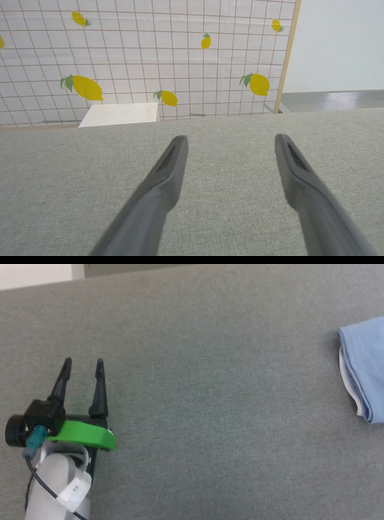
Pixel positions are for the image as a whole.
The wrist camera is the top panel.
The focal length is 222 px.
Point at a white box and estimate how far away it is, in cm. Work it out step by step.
Location: (121, 114)
Opposite edges: (85, 116), (157, 110)
Size in pixels = sqrt((157 - 85)^2 + (116 - 110)^2) = 72 px
Physical size ≈ 22.8 cm
Depth = focal length * physical size / size in pixels = 222 * 22.8 / 72 = 70.3 cm
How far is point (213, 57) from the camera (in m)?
0.75
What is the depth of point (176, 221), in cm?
16.9
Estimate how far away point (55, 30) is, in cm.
61.1
